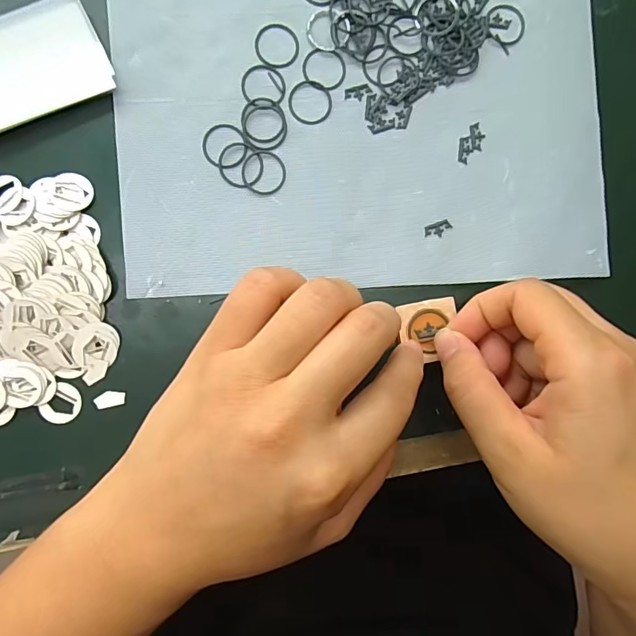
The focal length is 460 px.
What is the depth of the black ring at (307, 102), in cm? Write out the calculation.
Edge pixels: (309, 79), (309, 125)
True size ≈ 2.2 cm
Size in pixels = 125 - 79 = 46 px
Distance = focal length * true size / size in pixels = 460 * 2.2 / 46 = 22.0 cm
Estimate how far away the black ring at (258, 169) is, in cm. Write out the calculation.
Edge pixels: (239, 173), (286, 173)
True size ≈ 2.2 cm
Size in pixels = 286 - 239 = 47 px
Distance = focal length * true size / size in pixels = 460 * 2.2 / 47 = 21.5 cm
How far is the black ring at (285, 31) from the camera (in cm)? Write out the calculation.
Edge pixels: (276, 23), (276, 69)
True size ≈ 2.2 cm
Size in pixels = 69 - 23 = 46 px
Distance = focal length * true size / size in pixels = 460 * 2.2 / 46 = 22.0 cm
